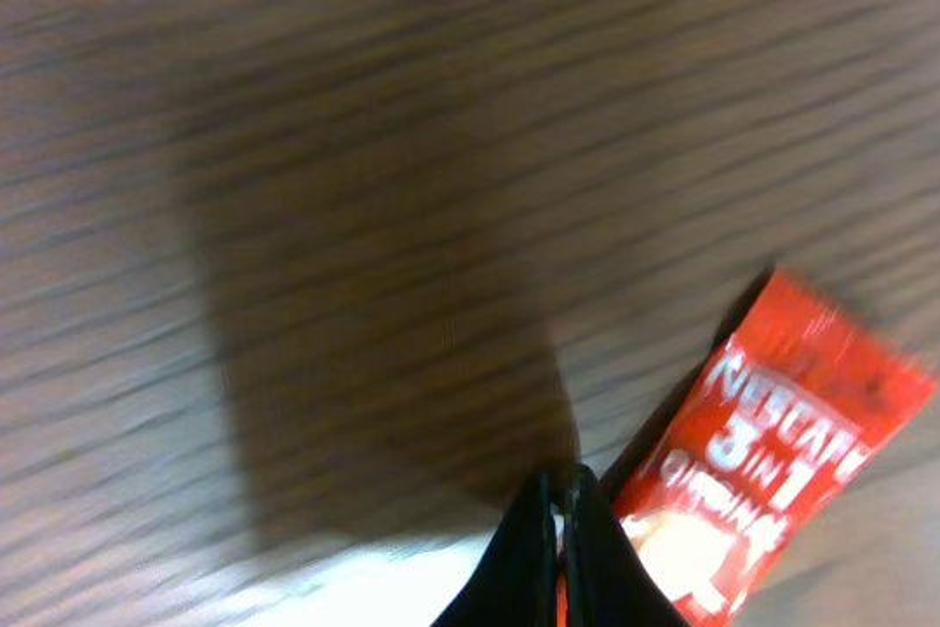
Should the jaws be shifted right to match up with the thin red packet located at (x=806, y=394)? (yes/no)
=> Yes
How far is it, along the gripper's heading, from the fingertips to the thin red packet, in cm?
=> 1.2 centimeters
To center the gripper's aim on the thin red packet, which vertical direction in the camera picture?
=> Up
